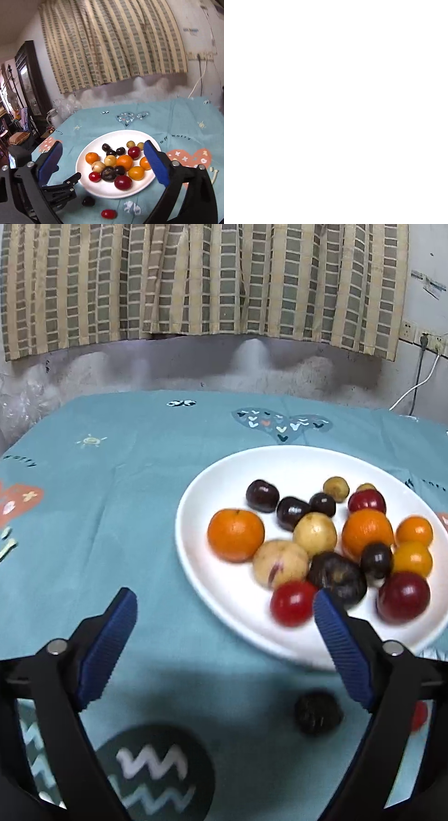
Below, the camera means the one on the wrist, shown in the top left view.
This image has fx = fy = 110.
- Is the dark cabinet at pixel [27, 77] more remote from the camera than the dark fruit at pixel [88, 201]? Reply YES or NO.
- YES
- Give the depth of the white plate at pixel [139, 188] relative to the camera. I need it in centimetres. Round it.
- 19 cm
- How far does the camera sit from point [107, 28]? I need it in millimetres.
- 706 mm
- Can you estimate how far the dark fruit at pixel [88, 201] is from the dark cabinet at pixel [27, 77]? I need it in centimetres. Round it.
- 175 cm
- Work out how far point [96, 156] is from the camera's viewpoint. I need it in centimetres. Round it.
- 31 cm
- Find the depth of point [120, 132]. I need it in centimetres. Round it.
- 39 cm
